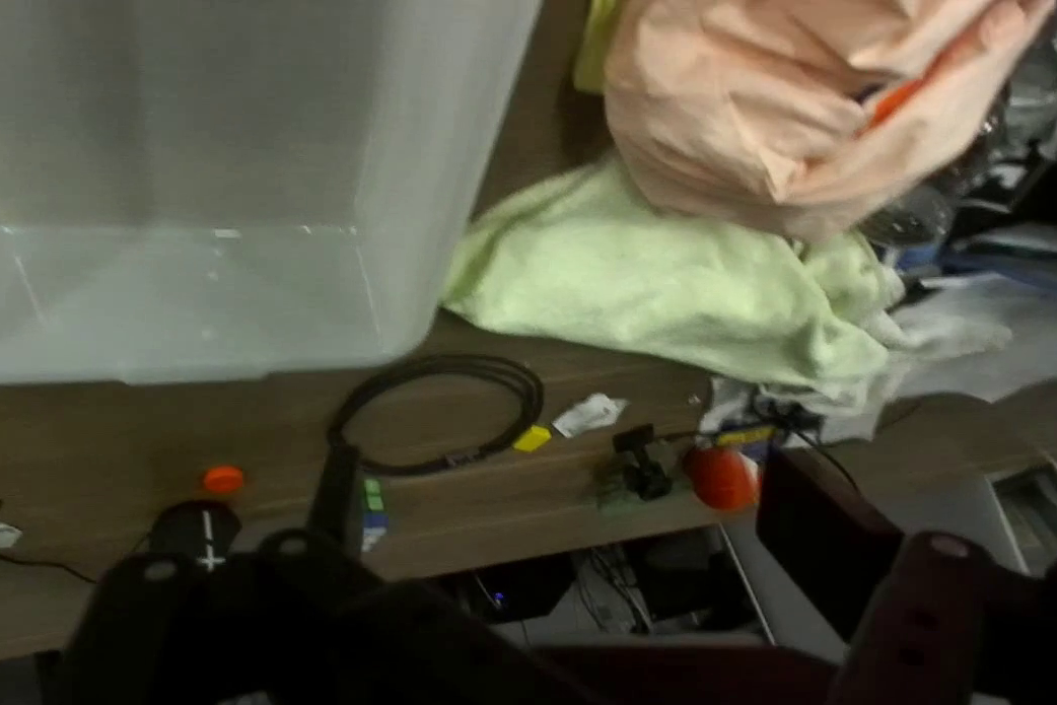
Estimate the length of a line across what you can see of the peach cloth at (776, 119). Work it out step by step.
True span ≈ 20.2 cm
Opposite edges: (607, 119), (983, 119)
Span in pixels = 983 - 607 = 376 px
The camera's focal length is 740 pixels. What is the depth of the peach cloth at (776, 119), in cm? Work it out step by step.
Distance = focal length * true span / span in pixels = 740 * 20.2 / 376 = 39.8 cm
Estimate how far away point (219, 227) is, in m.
0.458
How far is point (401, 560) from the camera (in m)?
1.036
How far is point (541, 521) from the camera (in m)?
1.018
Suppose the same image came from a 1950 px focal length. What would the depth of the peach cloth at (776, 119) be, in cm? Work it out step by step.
Distance = focal length * true span / span in pixels = 1950 * 20.2 / 376 = 104.8 cm
